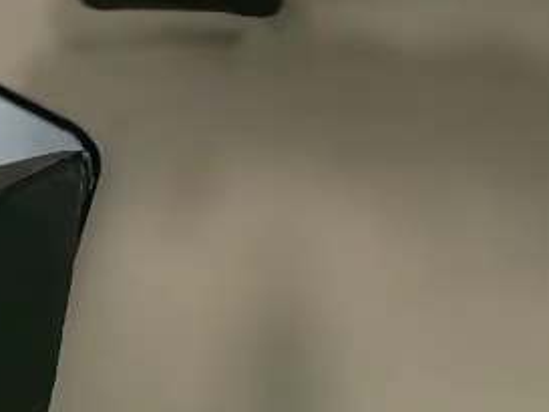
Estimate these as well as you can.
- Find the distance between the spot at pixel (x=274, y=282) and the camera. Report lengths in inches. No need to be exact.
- 8 inches.
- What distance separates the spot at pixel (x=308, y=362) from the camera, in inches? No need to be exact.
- 8 inches.
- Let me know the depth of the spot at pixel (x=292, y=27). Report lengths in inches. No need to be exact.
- 11 inches.
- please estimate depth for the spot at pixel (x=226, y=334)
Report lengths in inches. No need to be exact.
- 8 inches.
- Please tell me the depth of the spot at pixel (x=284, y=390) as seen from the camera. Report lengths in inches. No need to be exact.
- 8 inches.
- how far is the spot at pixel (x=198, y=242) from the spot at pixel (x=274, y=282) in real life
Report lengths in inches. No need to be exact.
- 1 inch.
